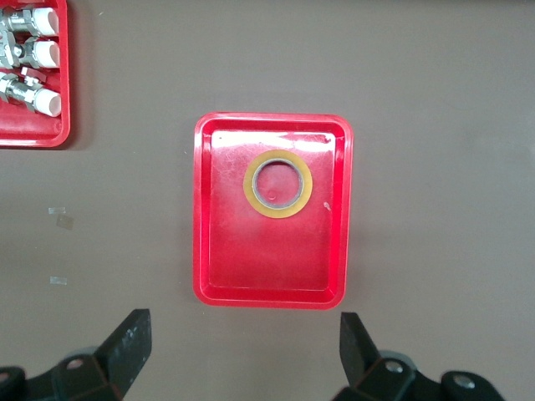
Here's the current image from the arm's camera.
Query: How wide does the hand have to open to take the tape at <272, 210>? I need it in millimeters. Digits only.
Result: 111
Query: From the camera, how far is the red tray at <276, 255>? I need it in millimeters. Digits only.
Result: 585
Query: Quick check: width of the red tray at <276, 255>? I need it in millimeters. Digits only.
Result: 263
